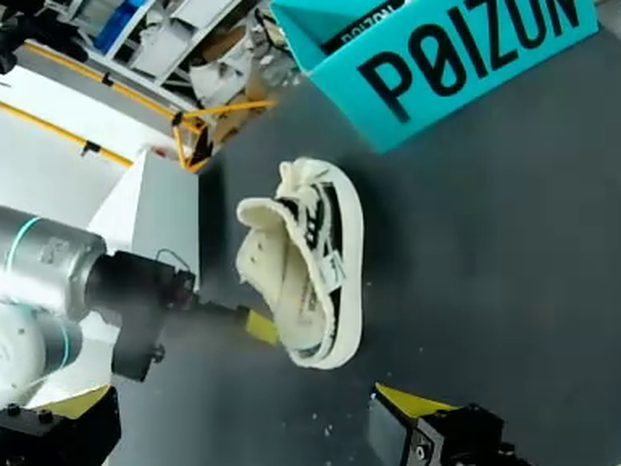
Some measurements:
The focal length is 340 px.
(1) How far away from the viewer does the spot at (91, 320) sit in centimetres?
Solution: approx. 59.5 cm
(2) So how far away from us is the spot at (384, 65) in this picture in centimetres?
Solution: approx. 32.2 cm
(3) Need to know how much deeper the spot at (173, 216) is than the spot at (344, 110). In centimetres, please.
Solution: approx. 24.1 cm
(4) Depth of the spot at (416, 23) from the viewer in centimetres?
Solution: approx. 28.1 cm
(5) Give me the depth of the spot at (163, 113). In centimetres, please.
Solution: approx. 211.6 cm
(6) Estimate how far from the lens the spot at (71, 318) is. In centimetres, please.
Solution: approx. 26.5 cm
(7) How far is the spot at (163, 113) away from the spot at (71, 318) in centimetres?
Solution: approx. 220.6 cm
